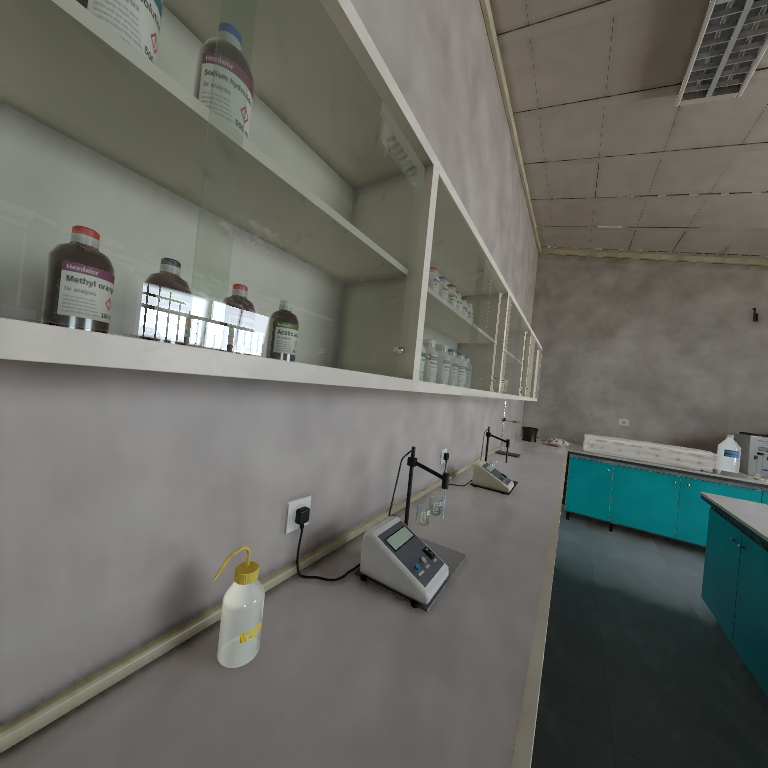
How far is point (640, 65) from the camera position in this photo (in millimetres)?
1853

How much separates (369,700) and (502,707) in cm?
23.3

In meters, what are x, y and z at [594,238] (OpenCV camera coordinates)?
(2.658, -1.837, 3.859)

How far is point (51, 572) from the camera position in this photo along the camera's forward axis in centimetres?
44.8

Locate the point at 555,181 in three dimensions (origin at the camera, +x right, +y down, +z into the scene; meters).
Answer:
(1.707, -2.015, 3.041)

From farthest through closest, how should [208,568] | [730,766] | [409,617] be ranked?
[730,766]
[409,617]
[208,568]

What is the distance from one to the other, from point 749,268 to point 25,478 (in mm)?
5642

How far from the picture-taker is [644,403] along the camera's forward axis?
381.8cm

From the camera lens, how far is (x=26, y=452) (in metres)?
0.418

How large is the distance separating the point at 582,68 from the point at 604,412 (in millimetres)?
3563

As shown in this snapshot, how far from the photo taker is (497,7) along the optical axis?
69.40 inches

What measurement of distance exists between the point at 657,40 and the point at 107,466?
310.0cm

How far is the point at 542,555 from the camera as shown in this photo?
1071 millimetres

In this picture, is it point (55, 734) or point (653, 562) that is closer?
point (55, 734)

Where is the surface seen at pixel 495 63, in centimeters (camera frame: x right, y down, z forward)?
(73.2, -210.5, 200.7)

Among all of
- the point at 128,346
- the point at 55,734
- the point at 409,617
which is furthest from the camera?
the point at 409,617

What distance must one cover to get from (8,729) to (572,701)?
6.581 ft

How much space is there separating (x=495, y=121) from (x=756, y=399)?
13.182 ft

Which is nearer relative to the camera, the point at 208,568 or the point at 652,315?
the point at 208,568

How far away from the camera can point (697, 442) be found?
355.0 cm

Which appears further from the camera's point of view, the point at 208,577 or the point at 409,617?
the point at 409,617

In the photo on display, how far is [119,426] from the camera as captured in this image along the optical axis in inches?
19.73

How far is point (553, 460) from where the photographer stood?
283.8 cm
